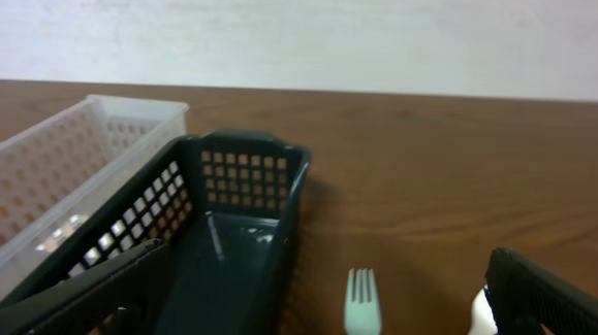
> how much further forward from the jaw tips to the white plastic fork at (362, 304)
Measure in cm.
11.0 cm ahead.
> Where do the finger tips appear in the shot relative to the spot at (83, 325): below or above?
In the shot, the finger tips are above the spot at (83, 325).
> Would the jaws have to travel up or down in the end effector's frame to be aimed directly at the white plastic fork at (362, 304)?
In the tool frame, the vertical direction toward the white plastic fork at (362, 304) is down.
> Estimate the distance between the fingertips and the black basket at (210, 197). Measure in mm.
The fingertips are 266 mm from the black basket at (210, 197).
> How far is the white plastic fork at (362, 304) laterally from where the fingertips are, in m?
0.026 m to the right, roughly.
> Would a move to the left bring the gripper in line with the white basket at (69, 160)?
Yep
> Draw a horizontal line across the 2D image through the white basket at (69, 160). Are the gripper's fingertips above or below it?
In the 2D image, the gripper's fingertips are below the white basket at (69, 160).
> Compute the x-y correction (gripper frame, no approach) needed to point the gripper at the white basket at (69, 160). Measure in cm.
To line the gripper up with the white basket at (69, 160) in its own frame, it should move 26.7 cm to the left and 8.2 cm down.
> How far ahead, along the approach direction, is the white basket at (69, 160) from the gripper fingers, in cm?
Still 23.2 cm.
